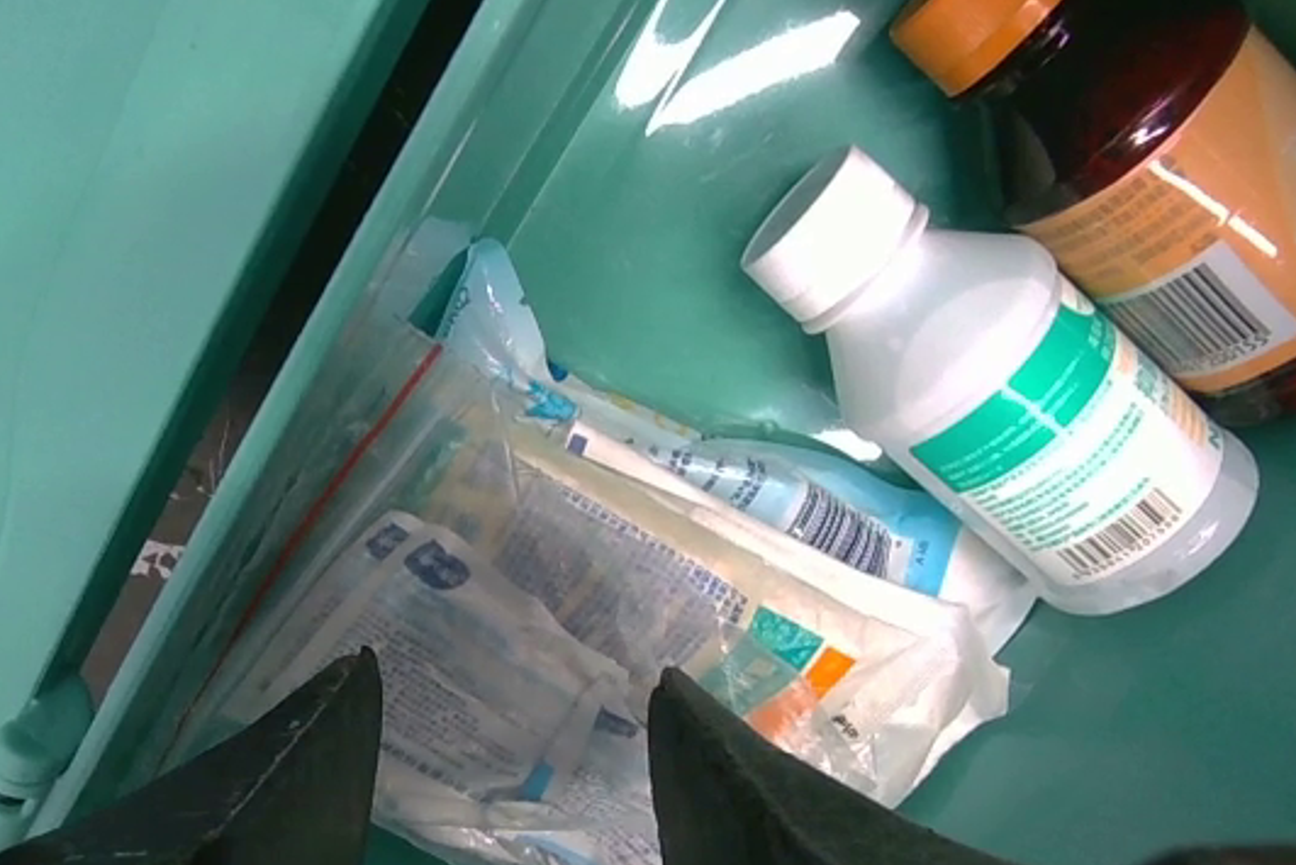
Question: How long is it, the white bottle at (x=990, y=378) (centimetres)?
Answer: about 10.2 centimeters

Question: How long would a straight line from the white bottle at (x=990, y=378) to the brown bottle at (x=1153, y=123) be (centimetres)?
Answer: about 4.5 centimeters

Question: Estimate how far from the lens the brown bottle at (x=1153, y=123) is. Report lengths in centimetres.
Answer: about 14.8 centimeters

